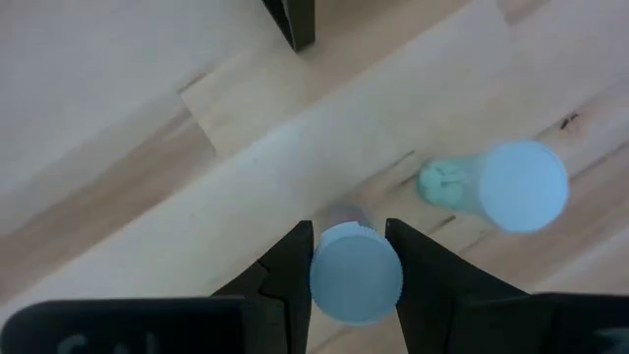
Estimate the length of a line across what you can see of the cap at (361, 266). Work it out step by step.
Real span ~ 2.5 cm
Opposite edges: (320, 308), (387, 241)
Span in pixels = sqrt((387 - 320)**2 + (308 - 241)**2) = 95 px
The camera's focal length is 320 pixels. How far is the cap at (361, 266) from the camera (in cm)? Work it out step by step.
Depth = focal length * real span / span in pixels = 320 * 2.5 / 95 = 8.4 cm
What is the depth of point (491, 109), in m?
0.15
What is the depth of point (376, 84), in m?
0.15
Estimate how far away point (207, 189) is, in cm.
15.0
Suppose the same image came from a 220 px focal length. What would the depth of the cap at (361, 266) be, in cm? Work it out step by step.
Depth = focal length * real span / span in pixels = 220 * 2.5 / 95 = 5.8 cm
